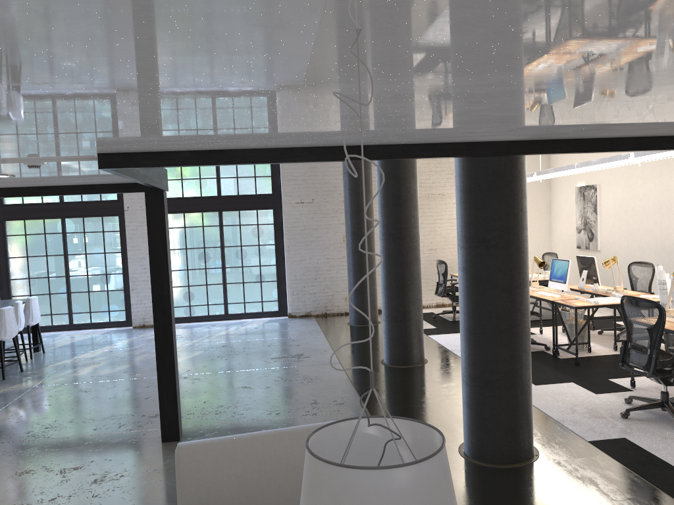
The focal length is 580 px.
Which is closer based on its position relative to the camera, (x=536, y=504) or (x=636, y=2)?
(x=636, y=2)

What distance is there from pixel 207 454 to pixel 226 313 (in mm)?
9093

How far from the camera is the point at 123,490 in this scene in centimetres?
420

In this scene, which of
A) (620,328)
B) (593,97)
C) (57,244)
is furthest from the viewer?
(57,244)

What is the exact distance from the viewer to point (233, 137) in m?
2.82

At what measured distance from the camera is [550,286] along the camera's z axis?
8262mm

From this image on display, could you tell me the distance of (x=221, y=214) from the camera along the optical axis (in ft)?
38.4

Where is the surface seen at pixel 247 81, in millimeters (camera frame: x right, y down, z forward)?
(-269, -539, 1749)

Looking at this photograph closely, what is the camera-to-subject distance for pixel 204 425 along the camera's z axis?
551 cm

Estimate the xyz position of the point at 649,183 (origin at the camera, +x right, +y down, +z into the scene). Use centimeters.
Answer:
(487, -122, 910)

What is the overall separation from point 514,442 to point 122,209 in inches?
366

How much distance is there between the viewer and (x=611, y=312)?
1028cm

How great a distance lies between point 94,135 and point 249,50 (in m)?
1.40

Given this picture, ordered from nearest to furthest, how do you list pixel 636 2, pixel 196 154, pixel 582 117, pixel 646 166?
pixel 636 2
pixel 582 117
pixel 196 154
pixel 646 166

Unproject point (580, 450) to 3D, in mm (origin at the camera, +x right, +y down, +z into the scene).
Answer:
(1891, 1469, 4526)

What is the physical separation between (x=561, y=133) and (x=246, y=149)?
1.73 m

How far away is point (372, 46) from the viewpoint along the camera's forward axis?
145 cm

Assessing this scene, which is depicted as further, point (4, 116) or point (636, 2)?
point (4, 116)

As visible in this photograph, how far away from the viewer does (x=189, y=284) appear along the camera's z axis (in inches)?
462

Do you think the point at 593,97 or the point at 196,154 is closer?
the point at 593,97

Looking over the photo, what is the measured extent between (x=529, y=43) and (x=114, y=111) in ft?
4.65

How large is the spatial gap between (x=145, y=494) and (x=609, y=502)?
312 centimetres

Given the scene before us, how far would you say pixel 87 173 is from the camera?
416 centimetres
